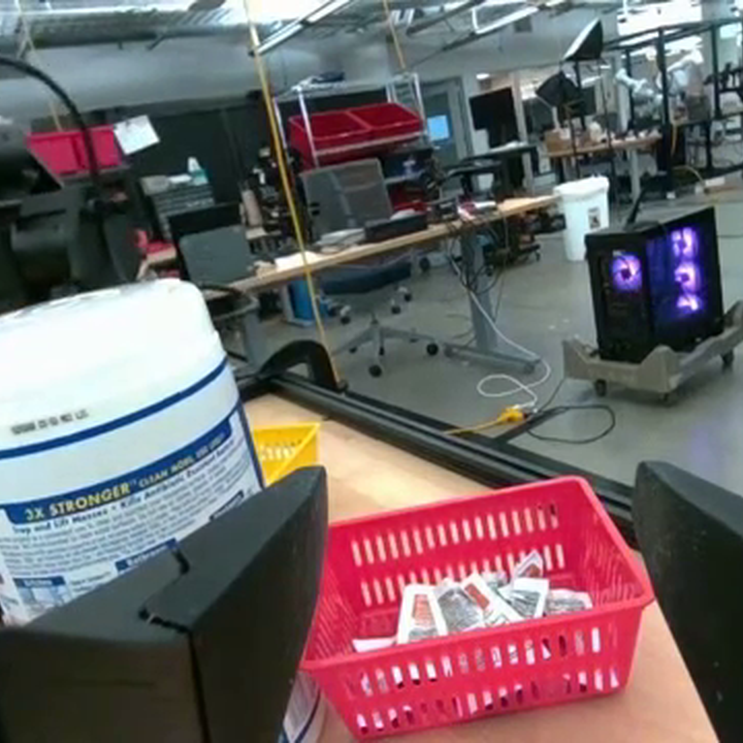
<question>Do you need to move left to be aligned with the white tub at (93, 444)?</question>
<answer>Yes</answer>
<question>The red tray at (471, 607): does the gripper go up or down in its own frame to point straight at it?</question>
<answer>down</answer>
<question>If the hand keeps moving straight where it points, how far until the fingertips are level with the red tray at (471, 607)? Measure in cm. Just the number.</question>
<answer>17.1</answer>
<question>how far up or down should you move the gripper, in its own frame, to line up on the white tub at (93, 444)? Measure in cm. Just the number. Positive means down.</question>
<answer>2.3</answer>
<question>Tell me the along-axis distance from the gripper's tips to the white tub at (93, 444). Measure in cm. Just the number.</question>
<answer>6.1</answer>
